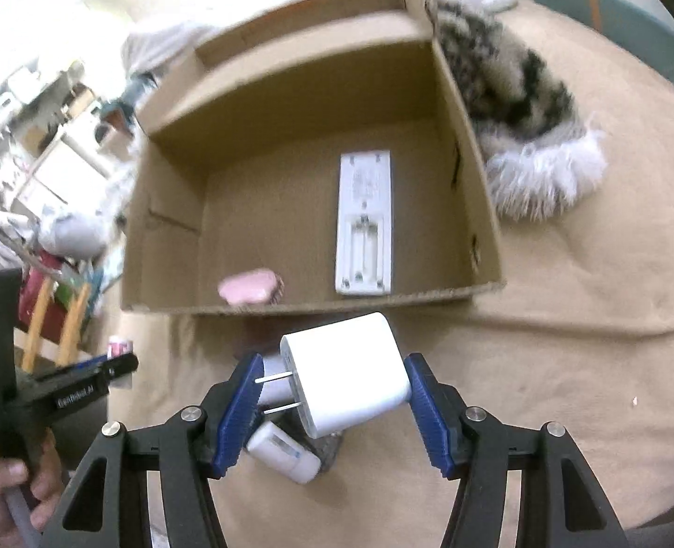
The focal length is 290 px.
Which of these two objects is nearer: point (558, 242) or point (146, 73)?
point (558, 242)

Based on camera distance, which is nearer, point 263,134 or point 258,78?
point 258,78

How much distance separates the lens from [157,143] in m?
0.244

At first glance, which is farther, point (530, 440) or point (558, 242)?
point (558, 242)

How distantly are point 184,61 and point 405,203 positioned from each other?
1.181 feet

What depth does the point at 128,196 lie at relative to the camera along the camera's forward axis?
0.323 m

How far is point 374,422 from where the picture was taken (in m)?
0.189

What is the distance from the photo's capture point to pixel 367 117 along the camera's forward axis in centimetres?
25.0

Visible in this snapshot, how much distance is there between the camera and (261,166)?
0.303 metres

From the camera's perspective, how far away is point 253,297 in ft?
0.825

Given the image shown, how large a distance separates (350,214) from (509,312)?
5.97 inches

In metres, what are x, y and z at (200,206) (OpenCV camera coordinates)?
(-0.167, -0.084, 0.319)

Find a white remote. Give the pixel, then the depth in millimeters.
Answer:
(364, 228), 234 millimeters

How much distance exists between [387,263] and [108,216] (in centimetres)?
50.0

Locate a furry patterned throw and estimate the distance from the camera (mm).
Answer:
(519, 125), 223 mm

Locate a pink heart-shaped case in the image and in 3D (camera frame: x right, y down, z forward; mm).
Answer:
(249,287), at (-80, 12, 256)

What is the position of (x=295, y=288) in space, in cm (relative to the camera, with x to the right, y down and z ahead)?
(-3.9, 1.3, 26.3)

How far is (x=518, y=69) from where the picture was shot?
19.0 cm

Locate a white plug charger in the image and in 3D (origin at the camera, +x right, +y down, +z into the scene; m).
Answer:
(349, 375), at (0.004, 0.036, 0.098)

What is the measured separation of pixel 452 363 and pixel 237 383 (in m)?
0.158

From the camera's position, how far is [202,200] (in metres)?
0.322
